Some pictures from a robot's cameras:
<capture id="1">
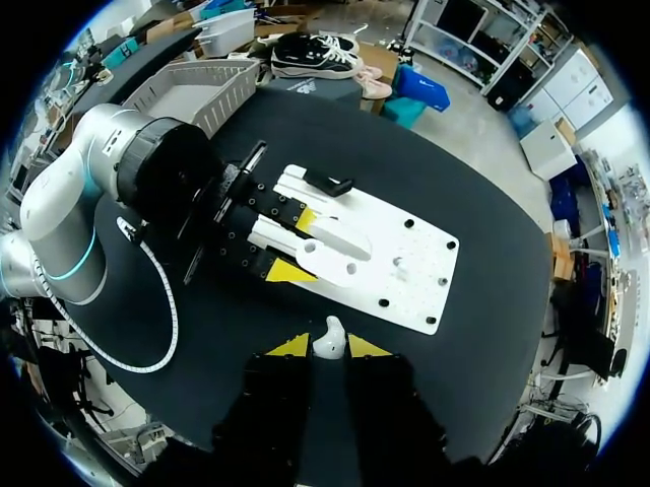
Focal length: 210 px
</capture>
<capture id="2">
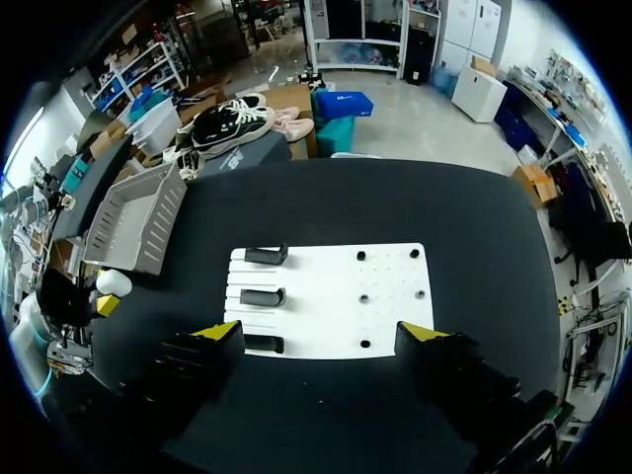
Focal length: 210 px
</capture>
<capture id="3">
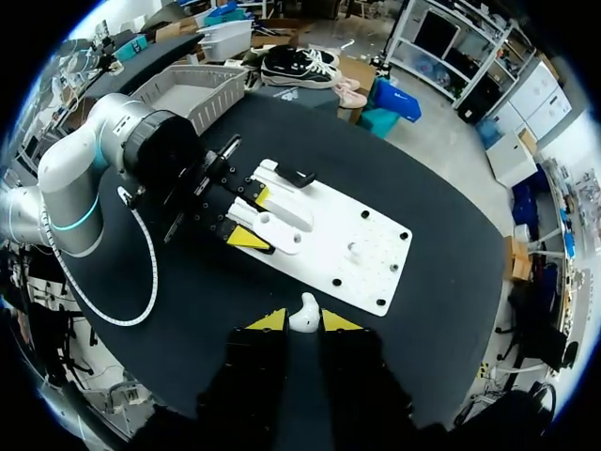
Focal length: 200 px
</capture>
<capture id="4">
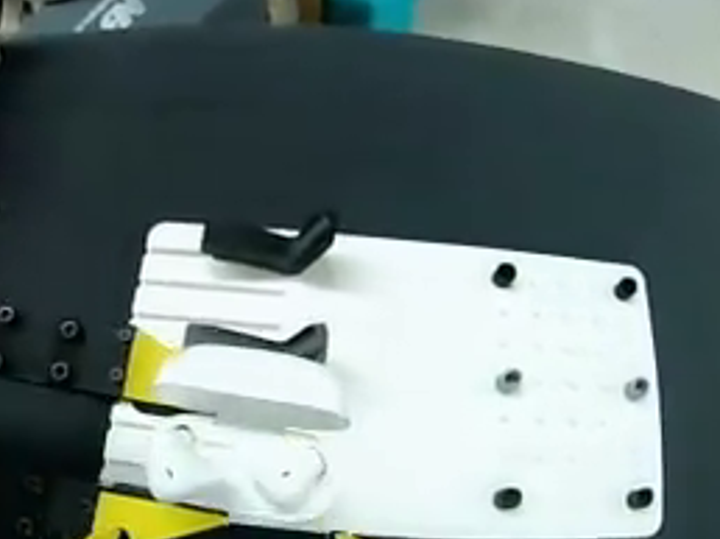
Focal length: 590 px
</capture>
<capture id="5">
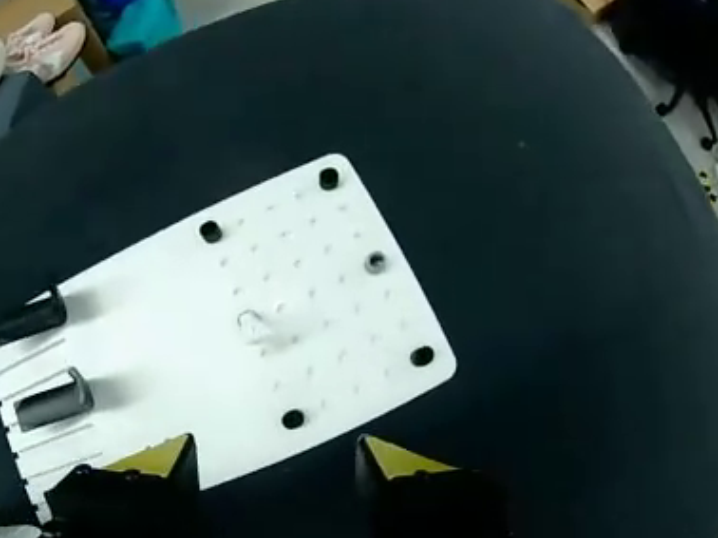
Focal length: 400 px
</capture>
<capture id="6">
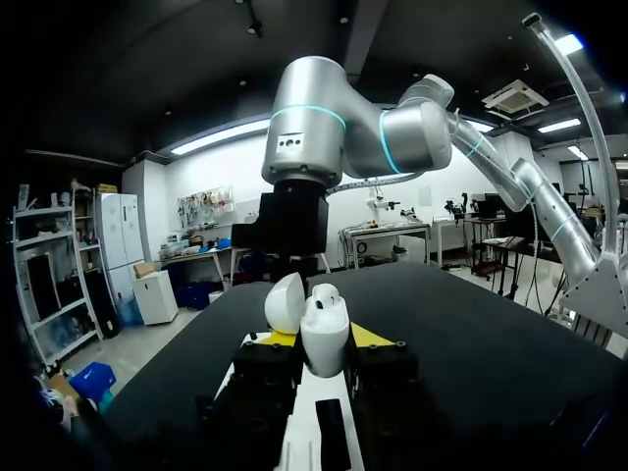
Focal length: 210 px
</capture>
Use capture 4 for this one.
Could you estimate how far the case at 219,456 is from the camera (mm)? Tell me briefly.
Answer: The case at 219,456 sits 135 mm from the camera.
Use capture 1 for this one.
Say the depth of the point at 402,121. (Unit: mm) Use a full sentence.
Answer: The distance from the camera to the point at 402,121 is 989 mm.
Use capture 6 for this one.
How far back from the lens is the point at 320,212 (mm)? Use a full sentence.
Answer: From the lens, the point at 320,212 is about 217 mm away.
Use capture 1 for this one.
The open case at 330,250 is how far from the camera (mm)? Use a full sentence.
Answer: Looking through the camera, the open case at 330,250 is about 154 mm away.
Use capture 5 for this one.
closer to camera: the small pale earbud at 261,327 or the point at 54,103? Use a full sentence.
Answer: The nearer to the camera, of the small pale earbud at 261,327 and the point at 54,103, is the small pale earbud at 261,327.
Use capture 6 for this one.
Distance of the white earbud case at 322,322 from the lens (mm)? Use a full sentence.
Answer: The photo places the white earbud case at 322,322 at a depth of 97 mm.
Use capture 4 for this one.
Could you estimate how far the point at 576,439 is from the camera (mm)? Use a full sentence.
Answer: The photo places the point at 576,439 at a depth of 290 mm.
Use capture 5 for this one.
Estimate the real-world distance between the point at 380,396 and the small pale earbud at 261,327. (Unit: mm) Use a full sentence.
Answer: The 3D distance between the point at 380,396 and the small pale earbud at 261,327 comes to 79 mm.
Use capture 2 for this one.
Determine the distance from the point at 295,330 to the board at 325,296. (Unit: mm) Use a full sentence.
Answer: distance from the point at 295,330 to the board at 325,296 is roughly 61 mm
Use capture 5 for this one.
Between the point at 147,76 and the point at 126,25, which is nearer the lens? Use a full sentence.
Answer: Comparing the point at 126,25 with the point at 147,76, the nearer to the camera is the point at 147,76.
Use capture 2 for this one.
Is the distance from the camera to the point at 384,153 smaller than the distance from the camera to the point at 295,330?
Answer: No.
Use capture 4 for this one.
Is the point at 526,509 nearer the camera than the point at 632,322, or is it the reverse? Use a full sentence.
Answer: Weighing the point at 526,509 against the point at 632,322 for camera distance, the nearer is the point at 526,509.
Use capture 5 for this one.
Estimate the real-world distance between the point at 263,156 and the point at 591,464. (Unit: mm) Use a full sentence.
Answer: The straight-line distance between the point at 263,156 and the point at 591,464 is 321 mm.
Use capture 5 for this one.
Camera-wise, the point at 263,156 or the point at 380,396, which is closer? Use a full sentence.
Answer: Between the point at 380,396 and the point at 263,156, the nearer to the camera turns out to be the point at 380,396.
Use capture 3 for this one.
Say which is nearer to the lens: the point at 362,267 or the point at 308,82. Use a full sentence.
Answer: From the camera's viewpoint, the closer of the point at 362,267 and the point at 308,82 is the point at 362,267.
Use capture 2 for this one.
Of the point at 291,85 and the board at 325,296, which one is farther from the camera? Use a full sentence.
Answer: Measured from the camera, the farther of the board at 325,296 and the point at 291,85 is the point at 291,85.
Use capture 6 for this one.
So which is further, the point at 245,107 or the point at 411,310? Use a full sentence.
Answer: Checking the point at 245,107 against the point at 411,310, the farther from the camera turns out to be the point at 245,107.
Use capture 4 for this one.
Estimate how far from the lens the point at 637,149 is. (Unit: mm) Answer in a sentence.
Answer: The distance from the camera to the point at 637,149 comes out to 402 mm.
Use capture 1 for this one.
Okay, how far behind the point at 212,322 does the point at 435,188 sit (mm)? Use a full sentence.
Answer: From the viewpoint, the point at 435,188 is farther than the point at 212,322 by approximately 72 mm.
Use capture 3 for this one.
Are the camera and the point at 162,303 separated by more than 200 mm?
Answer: Yes.
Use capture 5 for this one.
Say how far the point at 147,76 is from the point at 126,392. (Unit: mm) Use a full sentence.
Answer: The point at 147,76 and the point at 126,392 are 255 mm apart.
